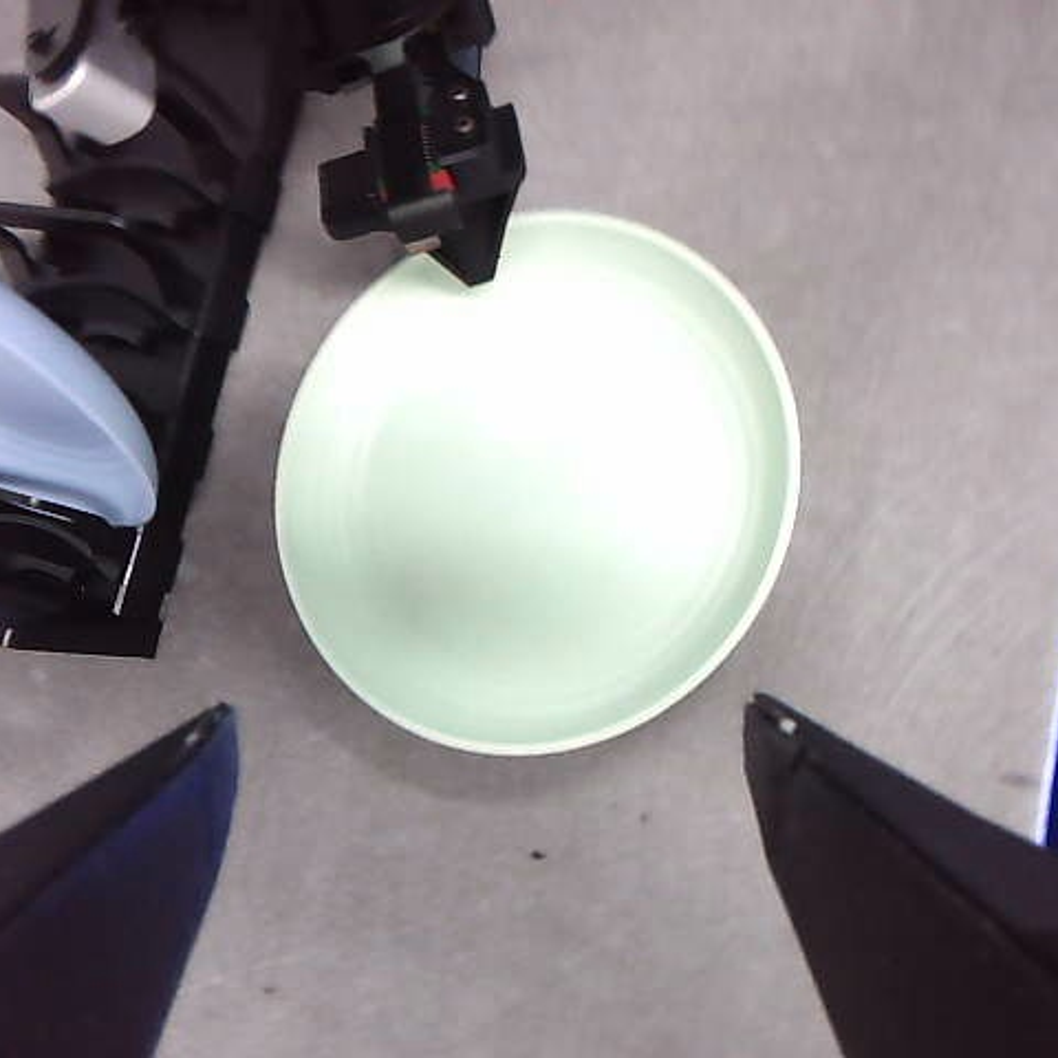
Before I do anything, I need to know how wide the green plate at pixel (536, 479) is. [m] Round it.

approx. 0.20 m

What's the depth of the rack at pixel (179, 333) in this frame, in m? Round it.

approx. 0.44 m

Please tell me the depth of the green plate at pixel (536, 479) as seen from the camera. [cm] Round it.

approx. 38 cm

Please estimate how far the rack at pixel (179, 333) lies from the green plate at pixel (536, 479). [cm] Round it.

approx. 18 cm

